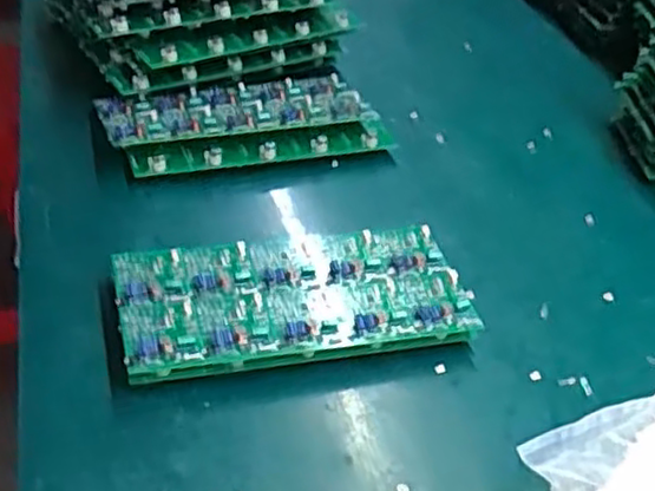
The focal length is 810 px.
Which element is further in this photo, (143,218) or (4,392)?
(4,392)

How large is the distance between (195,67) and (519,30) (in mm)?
446

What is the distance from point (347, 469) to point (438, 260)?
18.6 centimetres

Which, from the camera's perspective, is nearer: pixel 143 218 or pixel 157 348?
pixel 157 348

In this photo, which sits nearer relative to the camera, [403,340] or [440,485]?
[440,485]

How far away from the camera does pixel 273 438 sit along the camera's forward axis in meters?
0.46

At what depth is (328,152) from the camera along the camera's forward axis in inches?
27.31

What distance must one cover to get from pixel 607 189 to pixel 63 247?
467mm

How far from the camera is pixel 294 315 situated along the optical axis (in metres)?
0.52

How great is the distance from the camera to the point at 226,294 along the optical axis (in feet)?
1.72

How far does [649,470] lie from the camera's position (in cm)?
46.0

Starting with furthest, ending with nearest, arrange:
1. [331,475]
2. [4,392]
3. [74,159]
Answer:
1. [4,392]
2. [74,159]
3. [331,475]

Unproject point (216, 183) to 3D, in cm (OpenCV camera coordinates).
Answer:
(-9.1, -4.9, 65.5)

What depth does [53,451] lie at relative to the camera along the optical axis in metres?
0.44

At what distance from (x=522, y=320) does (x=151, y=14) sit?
1.350ft

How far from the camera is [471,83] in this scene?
89.3 centimetres

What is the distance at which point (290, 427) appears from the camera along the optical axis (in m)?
0.47

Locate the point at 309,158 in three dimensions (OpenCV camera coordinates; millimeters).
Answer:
(-16, -71, 689)

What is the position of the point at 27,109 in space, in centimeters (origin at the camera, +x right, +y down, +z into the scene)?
(-29.2, -13.1, 78.3)

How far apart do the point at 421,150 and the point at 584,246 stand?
0.16 m

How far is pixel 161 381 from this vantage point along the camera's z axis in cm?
48.3

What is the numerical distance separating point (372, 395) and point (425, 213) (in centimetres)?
20.7

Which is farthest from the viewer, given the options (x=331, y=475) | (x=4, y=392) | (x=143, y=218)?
(x=4, y=392)
